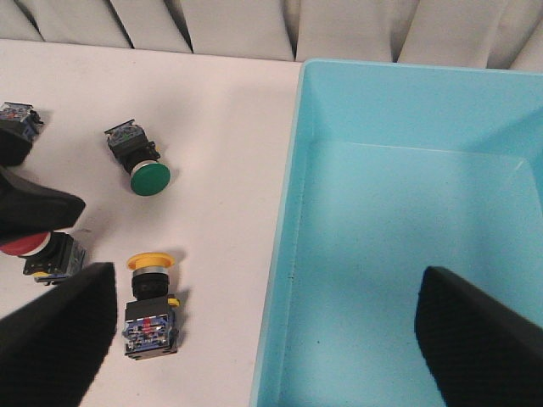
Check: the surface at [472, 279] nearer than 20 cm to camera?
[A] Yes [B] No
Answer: B
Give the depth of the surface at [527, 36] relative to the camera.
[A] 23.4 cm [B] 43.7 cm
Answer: B
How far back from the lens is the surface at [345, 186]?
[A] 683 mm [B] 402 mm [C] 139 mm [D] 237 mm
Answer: B
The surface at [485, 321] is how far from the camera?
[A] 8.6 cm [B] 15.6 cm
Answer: A
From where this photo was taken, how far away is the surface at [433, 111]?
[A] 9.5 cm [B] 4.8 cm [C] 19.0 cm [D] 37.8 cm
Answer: D
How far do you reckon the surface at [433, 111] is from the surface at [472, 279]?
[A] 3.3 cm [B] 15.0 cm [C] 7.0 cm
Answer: B
